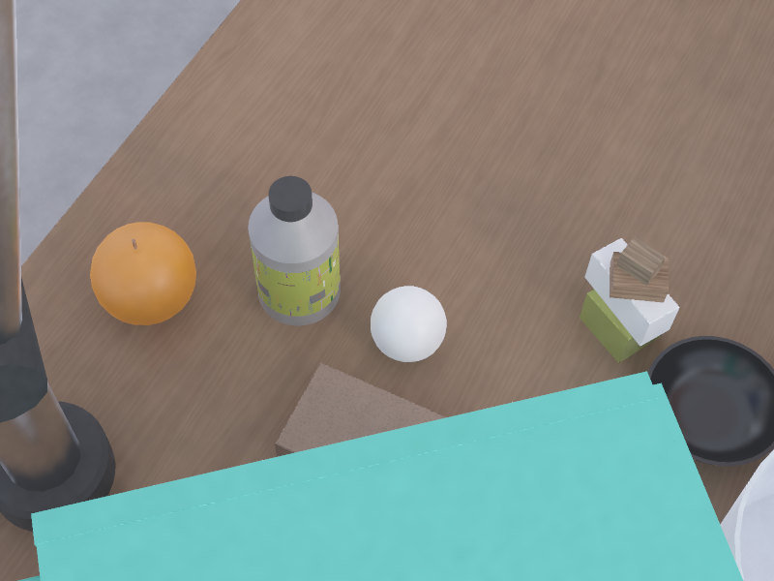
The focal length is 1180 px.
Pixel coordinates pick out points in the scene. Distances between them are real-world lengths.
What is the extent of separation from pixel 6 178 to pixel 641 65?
0.67 metres

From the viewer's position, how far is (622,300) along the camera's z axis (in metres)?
0.85

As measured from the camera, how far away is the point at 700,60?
3.459 ft

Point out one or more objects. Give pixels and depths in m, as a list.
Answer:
- bowl [719, 398]: 0.879 m
- block [640, 260]: 0.819 m

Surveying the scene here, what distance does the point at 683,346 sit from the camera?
87.9 centimetres

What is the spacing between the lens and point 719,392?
2.893ft

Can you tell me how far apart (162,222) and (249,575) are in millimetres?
602

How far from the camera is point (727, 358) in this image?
0.88 meters

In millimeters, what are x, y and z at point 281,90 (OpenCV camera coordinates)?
(-92, -174, 1029)

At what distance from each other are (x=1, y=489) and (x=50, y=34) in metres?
1.40

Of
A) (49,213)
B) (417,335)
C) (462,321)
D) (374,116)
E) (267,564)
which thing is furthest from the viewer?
(49,213)

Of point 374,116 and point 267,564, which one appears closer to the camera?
point 267,564

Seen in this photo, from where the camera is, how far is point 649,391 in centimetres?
42.6

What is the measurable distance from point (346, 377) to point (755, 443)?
0.981ft

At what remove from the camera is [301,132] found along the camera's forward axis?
1006mm

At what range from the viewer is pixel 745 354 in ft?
2.88

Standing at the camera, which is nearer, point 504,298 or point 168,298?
point 168,298

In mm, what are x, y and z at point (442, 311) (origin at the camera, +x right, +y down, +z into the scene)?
(41, 15, 871)
